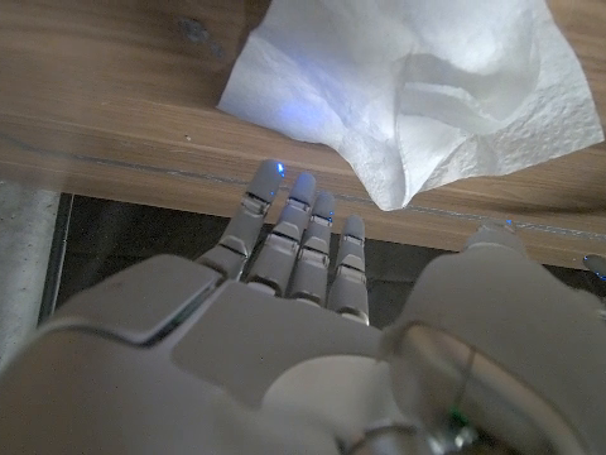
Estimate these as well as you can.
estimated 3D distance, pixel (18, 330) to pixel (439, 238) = 81.6cm
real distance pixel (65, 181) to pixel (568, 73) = 61.4cm
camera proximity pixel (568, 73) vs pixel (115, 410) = pixel (115, 410)
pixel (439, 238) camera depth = 48.1cm
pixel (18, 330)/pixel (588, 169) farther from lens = pixel (18, 330)
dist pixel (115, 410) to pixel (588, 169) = 27.3cm
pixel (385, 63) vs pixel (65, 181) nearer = pixel (385, 63)
